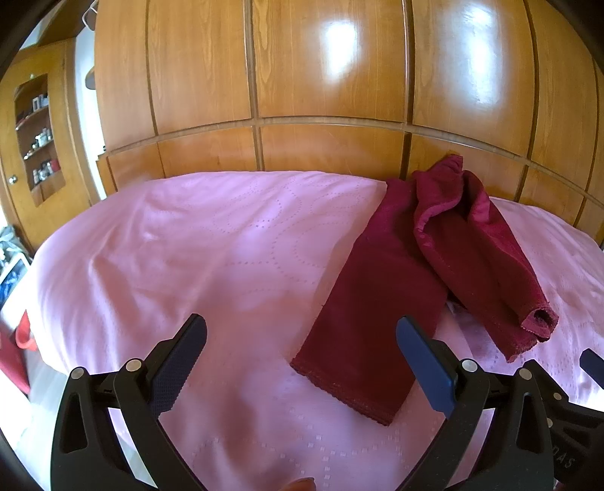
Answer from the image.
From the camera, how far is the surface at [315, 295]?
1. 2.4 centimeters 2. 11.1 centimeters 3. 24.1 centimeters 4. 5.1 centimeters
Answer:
3. 24.1 centimeters
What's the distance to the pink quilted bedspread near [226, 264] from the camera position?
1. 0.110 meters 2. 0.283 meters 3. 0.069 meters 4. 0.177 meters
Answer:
2. 0.283 meters
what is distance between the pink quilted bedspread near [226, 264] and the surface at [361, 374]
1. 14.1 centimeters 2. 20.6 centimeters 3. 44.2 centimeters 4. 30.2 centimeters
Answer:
2. 20.6 centimeters
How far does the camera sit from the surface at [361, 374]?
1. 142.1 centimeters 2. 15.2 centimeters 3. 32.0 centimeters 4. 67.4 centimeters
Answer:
2. 15.2 centimeters
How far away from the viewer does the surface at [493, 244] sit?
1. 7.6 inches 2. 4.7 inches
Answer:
1. 7.6 inches
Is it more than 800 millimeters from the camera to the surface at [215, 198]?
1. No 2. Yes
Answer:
1. No
